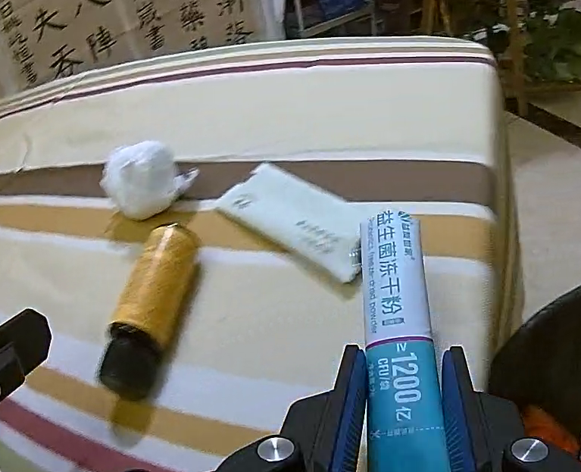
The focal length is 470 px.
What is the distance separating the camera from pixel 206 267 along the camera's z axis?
203mm

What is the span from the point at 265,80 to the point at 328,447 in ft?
0.956

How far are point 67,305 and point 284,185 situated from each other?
12.3 cm

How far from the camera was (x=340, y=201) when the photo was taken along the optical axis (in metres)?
0.196

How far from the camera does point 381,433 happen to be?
0.347 feet

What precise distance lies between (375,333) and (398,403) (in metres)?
0.022

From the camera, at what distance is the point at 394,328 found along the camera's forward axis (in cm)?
12.2

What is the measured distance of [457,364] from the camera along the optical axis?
105 millimetres

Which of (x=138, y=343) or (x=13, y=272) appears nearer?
(x=138, y=343)

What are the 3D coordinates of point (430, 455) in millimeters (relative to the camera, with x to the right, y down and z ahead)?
(31, 52, 99)

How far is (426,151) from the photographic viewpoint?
0.732 feet

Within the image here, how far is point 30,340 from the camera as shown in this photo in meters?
0.139

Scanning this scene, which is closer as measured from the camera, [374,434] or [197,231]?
[374,434]

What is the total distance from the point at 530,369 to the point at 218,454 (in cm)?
17.3

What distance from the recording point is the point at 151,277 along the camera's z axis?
0.178 metres

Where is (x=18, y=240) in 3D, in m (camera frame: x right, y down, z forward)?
(-0.179, 0.002, 0.266)

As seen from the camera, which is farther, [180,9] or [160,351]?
[180,9]

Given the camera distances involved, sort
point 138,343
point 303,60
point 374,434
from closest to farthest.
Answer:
point 374,434, point 138,343, point 303,60

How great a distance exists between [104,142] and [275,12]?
89.3cm

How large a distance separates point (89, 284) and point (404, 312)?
0.162m

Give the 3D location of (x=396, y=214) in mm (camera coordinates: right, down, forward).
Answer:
(34, -7, 147)

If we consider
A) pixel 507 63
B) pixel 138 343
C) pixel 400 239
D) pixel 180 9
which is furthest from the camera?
pixel 507 63

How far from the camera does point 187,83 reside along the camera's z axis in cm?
36.4
